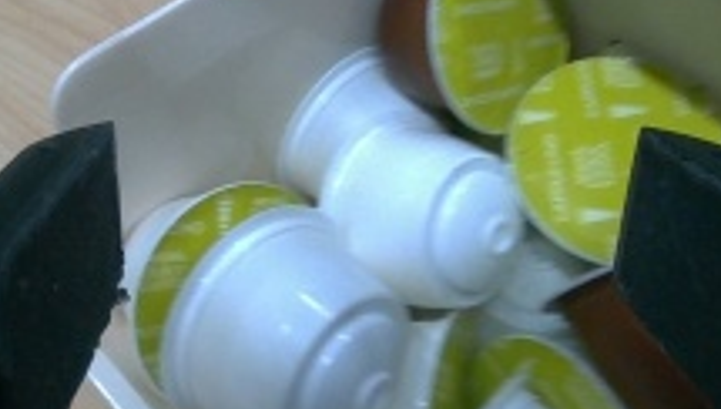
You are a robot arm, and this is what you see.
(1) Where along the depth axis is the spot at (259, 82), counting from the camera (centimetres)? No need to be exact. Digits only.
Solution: 18
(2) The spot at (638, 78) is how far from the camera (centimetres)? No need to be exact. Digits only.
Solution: 19
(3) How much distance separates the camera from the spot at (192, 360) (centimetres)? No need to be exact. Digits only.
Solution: 14
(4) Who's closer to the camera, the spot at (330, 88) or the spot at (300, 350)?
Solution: spot at (300, 350)
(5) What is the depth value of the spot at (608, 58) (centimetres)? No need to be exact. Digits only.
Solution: 19
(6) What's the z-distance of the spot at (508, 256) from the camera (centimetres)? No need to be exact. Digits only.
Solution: 17
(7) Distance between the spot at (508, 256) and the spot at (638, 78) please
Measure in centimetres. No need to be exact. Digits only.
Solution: 6
